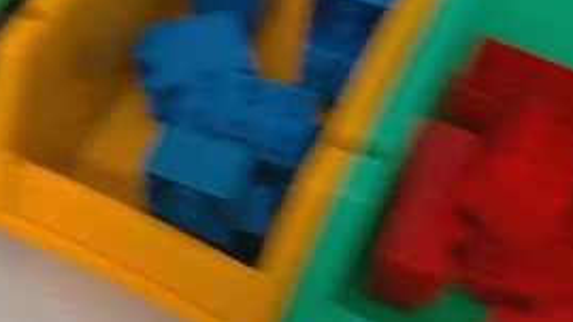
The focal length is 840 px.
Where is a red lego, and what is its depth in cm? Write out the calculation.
Pixel: (422, 229)
Edges: (403, 308), (449, 123)
Size in the image = √((449 - 403)² + (308 - 123)²) = 191 px
True size ≈ 7.0 cm
Depth = focal length · true size / size in the image = 840 · 7.0 / 191 = 30.8 cm
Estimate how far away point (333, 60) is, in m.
0.33
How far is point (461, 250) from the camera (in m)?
0.29
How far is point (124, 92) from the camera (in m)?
0.35
